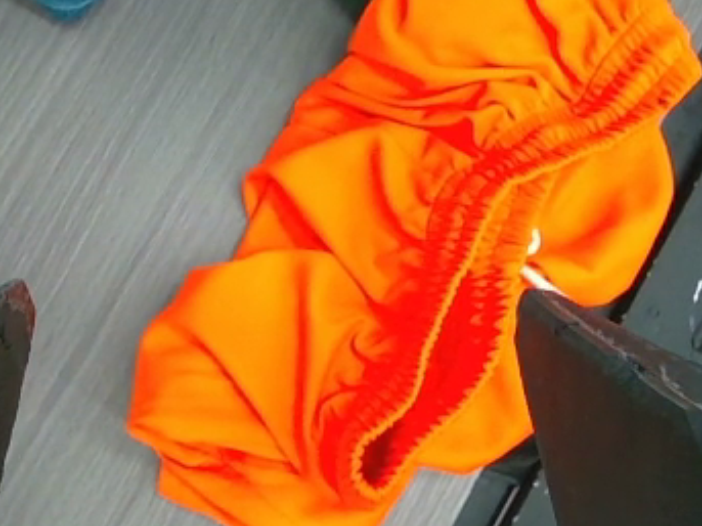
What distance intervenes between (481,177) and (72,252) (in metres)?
0.23

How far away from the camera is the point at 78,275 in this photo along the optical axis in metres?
0.45

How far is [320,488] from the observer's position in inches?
16.19

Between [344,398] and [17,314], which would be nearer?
[17,314]

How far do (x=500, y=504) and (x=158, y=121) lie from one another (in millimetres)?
295

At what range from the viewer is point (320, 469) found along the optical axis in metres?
0.40

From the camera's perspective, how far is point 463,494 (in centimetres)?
46.0

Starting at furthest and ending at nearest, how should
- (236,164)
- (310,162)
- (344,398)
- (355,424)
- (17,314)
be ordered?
(236,164) > (310,162) > (344,398) > (355,424) > (17,314)

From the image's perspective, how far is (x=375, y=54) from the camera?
1.363 feet

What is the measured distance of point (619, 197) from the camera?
0.46m

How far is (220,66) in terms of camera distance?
0.47 metres

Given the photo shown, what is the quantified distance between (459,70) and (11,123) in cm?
26.1

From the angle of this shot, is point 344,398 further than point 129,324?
No

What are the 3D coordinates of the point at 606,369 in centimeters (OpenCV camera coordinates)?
(3.5, 1.4, 11.4)

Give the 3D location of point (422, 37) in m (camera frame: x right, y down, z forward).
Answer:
(0.036, -0.116, 0.409)

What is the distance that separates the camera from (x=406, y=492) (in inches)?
18.05

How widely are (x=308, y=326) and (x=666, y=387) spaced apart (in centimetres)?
31.6

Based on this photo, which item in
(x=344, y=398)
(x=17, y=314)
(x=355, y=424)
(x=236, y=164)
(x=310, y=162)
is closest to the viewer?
(x=17, y=314)

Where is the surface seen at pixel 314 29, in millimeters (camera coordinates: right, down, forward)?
(-23, -141, 475)

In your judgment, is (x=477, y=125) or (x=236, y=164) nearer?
(x=477, y=125)

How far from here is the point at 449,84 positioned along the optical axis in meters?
0.42

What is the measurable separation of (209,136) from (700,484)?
1.332ft

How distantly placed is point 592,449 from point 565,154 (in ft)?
0.97
